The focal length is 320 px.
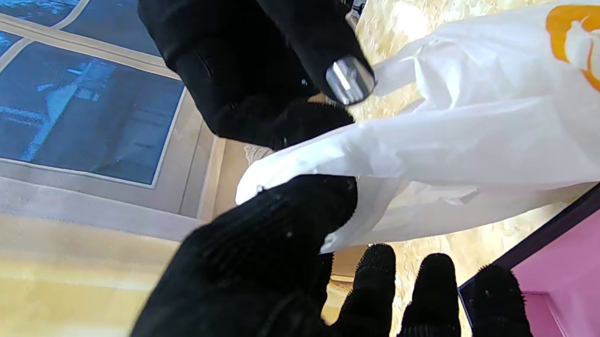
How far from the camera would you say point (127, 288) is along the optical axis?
13.59 inches

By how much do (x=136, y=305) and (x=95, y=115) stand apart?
264 millimetres

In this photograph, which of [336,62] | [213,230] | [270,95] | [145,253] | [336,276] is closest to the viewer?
[213,230]

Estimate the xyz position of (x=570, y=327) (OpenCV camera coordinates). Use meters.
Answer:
(0.180, 0.106, 0.194)

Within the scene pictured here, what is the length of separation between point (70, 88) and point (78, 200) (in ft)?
0.616

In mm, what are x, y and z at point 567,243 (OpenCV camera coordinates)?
(150, 42, 166)

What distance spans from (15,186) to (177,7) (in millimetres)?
345

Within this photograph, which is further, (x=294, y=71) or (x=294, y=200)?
(x=294, y=71)

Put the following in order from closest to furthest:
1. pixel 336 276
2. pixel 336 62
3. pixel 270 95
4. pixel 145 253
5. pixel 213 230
pixel 213 230 → pixel 336 62 → pixel 270 95 → pixel 145 253 → pixel 336 276

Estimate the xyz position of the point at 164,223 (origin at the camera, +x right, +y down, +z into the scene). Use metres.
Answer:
(-0.158, 0.065, 0.392)

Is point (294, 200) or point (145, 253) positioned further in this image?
point (145, 253)

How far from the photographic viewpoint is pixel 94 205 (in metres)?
0.379

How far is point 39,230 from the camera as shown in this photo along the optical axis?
1.143 ft

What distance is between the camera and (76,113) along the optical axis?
1.483ft

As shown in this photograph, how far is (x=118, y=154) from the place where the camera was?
0.432 m

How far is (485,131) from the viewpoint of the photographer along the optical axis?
11.0cm

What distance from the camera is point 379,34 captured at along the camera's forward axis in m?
0.644

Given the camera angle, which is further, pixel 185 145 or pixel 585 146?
pixel 185 145

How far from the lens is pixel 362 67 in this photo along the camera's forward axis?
0.116m

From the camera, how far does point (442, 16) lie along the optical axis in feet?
1.406

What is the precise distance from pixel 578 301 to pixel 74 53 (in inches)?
26.32

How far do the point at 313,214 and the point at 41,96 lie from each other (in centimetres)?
51.0

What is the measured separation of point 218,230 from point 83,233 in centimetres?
35.9
